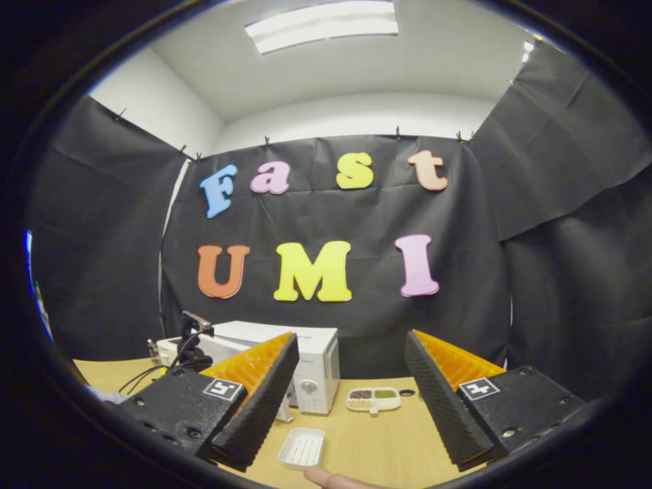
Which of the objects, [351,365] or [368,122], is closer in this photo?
[351,365]

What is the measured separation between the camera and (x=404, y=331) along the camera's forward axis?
0.801 meters

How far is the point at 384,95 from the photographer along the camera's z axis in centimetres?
169.3

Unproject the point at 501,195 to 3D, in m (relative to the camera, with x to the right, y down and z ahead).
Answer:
(0.821, -0.275, 0.751)

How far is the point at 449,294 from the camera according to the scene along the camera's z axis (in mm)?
805

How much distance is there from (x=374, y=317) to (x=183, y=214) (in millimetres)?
1292

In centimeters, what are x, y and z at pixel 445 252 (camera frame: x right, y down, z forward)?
(53.2, 3.7, 85.9)

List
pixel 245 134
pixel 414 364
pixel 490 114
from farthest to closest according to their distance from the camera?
pixel 245 134
pixel 490 114
pixel 414 364

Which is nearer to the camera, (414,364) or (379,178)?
(414,364)

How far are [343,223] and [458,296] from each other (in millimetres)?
656

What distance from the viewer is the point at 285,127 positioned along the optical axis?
1769mm

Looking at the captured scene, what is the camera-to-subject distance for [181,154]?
3.745 ft

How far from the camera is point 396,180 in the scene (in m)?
1.030

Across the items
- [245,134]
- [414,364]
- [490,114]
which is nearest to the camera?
[414,364]

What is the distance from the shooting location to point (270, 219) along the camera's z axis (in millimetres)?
1071

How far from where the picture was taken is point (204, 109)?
5.455ft

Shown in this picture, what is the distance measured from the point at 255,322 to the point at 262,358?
908mm

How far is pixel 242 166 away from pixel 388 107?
1485 millimetres

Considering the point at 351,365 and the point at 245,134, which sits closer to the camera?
the point at 351,365

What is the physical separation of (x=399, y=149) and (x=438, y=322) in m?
1.050

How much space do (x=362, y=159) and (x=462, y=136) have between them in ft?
2.405

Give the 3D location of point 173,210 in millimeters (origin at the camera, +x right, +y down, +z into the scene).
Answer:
(-1028, -259, 1174)

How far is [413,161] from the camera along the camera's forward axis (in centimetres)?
103.3
